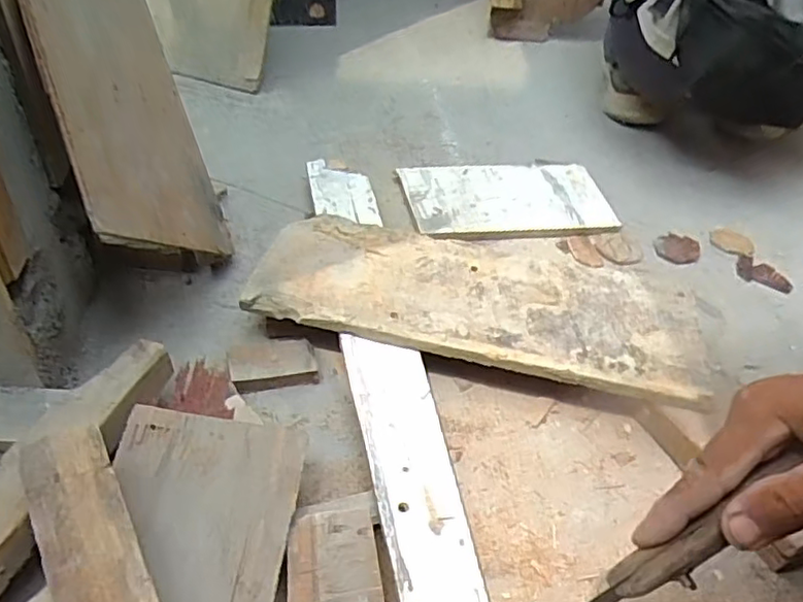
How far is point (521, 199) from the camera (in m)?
0.924
